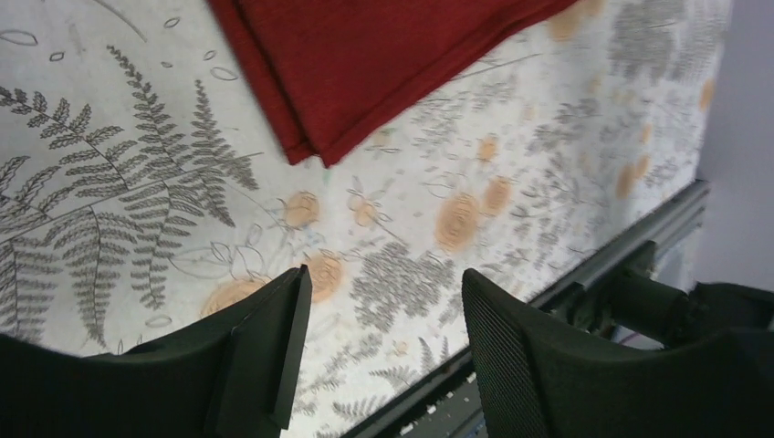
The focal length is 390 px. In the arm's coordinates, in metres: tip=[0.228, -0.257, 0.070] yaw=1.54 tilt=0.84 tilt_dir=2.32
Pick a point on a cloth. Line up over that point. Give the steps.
Cloth: pixel (345, 58)
Going straight down, the gripper lands at: (306, 230)
Offset right in the picture ≈ 0.020 m
Offset up in the picture ≈ 0.080 m
Picture right, in the arm's axes = (cos(yaw), sin(yaw)) = (cos(1.54), sin(1.54)) = (0.031, 1.000)
Picture up, in the arm's axes = (-sin(yaw), cos(yaw)) = (-1.000, 0.031)
Move = offset right × picture right + offset up × picture up = 0.020 × (0.031, 1.000) + 0.080 × (-1.000, 0.031) = (-0.079, 0.022) m
Goal = tip + move = (0.228, -0.257) + (-0.079, 0.022) = (0.149, -0.235) m
Length of the move = √((-0.079)² + 0.022²) = 0.082 m
Lined up to begin with (within 0.02 m)? 0.082 ≥ 0.02, so no
